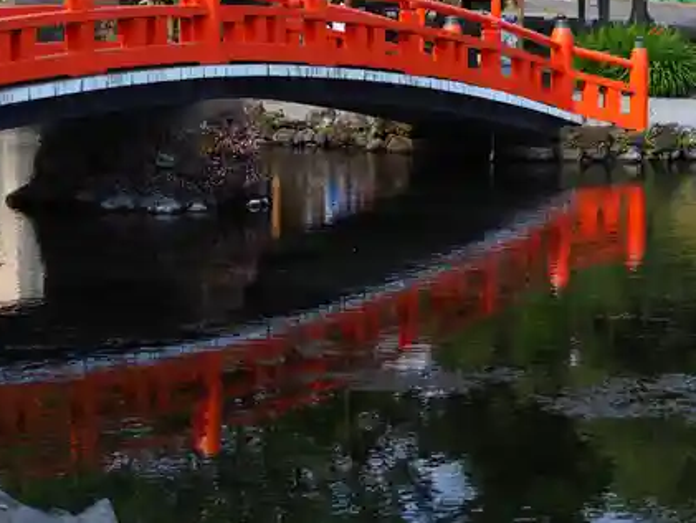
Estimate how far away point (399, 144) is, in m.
24.17
